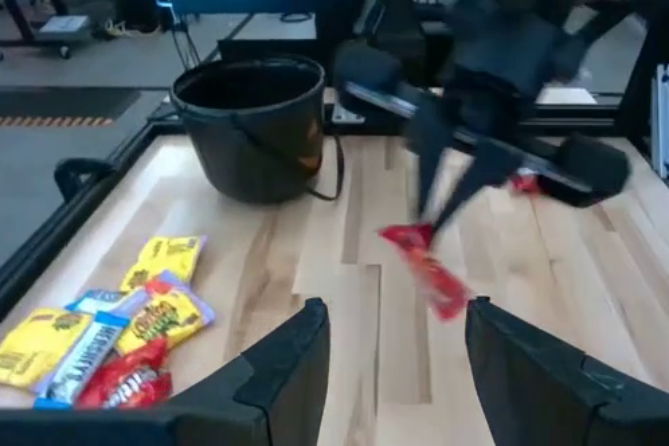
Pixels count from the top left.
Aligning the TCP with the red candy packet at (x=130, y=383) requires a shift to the left.
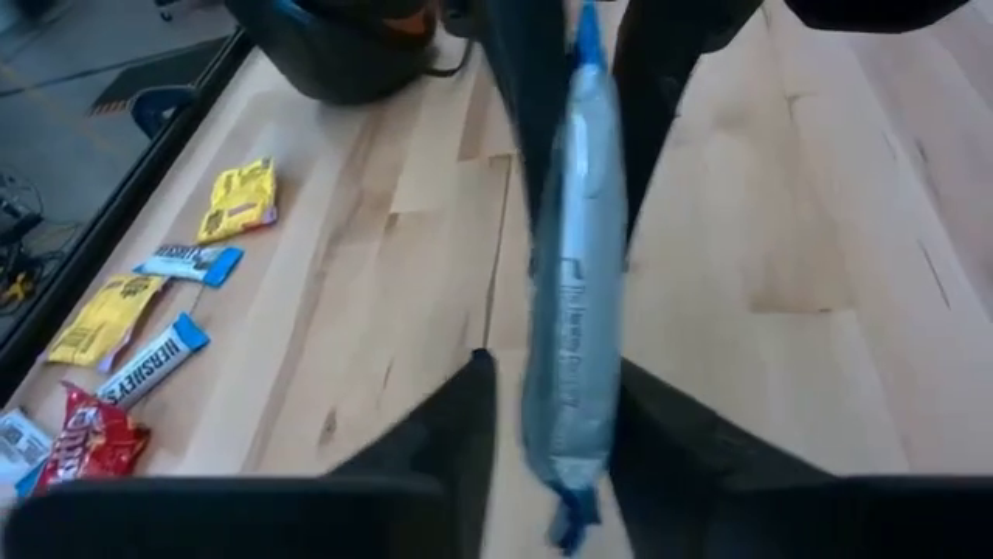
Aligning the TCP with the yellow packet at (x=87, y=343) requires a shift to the left.
